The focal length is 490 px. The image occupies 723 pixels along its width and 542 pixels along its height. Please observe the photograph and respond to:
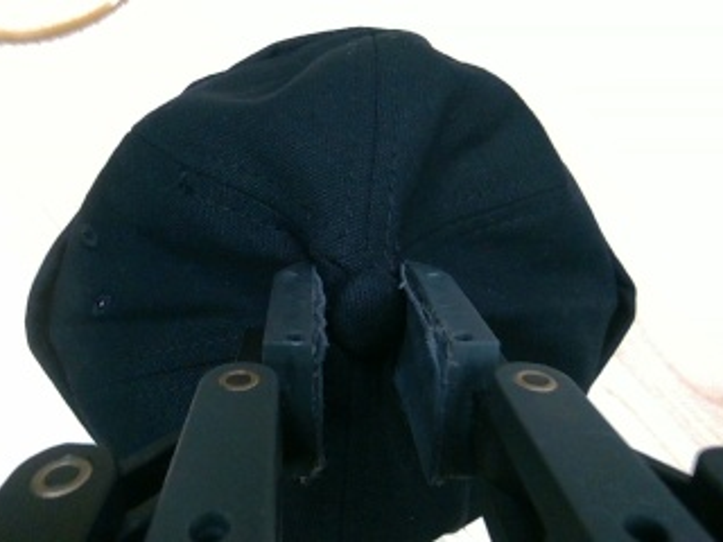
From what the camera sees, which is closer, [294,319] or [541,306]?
[294,319]

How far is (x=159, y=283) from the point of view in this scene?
0.120 meters

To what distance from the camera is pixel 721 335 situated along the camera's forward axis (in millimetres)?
265

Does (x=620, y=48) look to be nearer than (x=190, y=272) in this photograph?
No

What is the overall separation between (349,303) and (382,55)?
0.229 ft

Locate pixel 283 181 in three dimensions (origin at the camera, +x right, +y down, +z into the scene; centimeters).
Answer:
(-1.8, -2.1, 11.2)

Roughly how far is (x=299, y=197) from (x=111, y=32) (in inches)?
7.57

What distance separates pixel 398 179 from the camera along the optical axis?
114 mm

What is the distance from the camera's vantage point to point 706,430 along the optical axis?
0.259 m

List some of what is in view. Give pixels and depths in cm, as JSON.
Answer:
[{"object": "cap", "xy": [337, 193], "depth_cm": 10.9}]

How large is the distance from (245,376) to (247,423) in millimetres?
11

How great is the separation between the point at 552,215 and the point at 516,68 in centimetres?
15.6

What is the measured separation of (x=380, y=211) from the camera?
109 mm

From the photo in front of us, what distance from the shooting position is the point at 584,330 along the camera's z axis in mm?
137

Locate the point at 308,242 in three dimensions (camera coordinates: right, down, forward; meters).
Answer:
(-0.012, -0.006, 0.109)

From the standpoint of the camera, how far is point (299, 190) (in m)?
0.110

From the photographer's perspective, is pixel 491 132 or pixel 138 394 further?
pixel 491 132

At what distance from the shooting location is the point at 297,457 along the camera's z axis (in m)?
0.078
